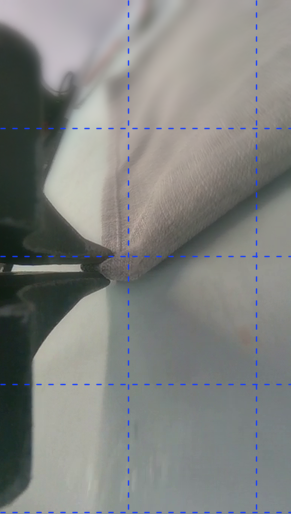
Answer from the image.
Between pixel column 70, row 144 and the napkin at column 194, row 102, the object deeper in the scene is pixel column 70, row 144.
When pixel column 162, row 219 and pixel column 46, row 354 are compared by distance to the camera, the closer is pixel column 162, row 219.
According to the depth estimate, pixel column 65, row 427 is 11.9 cm from the camera.
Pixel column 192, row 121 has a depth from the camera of 16.5 cm.
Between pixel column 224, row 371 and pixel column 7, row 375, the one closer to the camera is pixel column 7, row 375.
